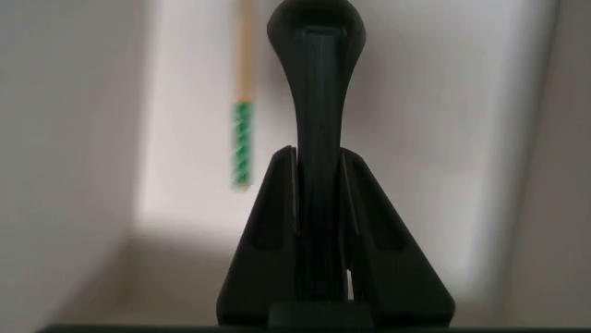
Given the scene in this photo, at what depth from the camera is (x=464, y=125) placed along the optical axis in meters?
0.24

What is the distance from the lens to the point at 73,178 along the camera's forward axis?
214 mm

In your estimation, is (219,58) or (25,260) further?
(219,58)

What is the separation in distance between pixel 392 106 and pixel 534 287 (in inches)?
6.29

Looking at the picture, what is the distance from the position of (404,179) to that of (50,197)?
25.9 centimetres

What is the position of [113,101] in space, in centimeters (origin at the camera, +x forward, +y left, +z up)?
(24.2, 14.4, 5.0)

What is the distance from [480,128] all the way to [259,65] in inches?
7.38

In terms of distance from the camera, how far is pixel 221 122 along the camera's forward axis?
10.86 inches

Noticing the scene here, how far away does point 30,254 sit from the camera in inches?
7.52

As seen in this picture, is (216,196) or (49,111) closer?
(49,111)

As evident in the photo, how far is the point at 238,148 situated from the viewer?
275 millimetres

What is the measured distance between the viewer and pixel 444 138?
24.4cm

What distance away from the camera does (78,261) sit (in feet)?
0.75

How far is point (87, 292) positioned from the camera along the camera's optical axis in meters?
0.24

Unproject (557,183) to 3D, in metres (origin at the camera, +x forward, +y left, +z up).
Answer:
(0.195, -0.171, -0.013)

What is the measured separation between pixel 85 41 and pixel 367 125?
21.8 centimetres

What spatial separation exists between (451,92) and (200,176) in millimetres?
227

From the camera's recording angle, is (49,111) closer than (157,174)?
Yes

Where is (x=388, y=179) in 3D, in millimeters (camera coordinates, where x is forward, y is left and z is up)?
(256, -80, -13)

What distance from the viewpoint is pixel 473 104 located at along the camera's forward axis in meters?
0.24

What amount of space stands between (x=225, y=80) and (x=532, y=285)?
0.28 m
